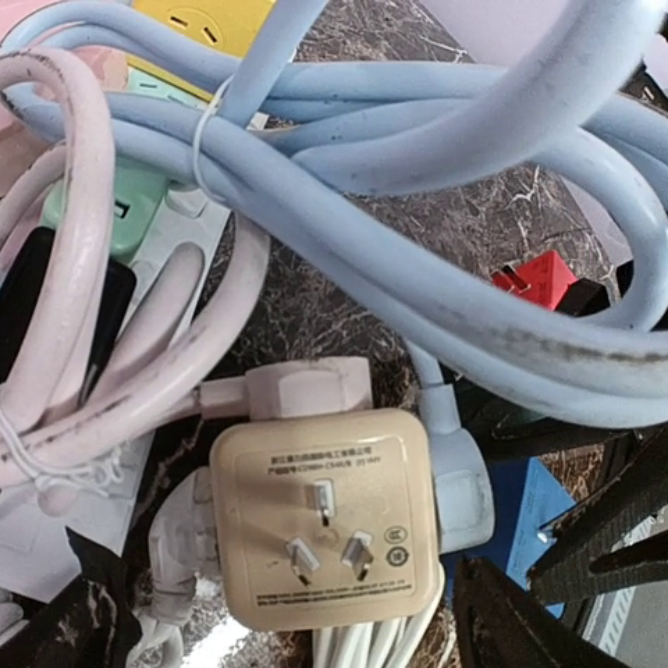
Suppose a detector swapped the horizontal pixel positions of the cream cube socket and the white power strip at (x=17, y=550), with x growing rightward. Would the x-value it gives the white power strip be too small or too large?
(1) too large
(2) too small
(1) too large
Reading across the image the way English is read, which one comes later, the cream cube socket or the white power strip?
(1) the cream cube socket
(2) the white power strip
(1) the cream cube socket
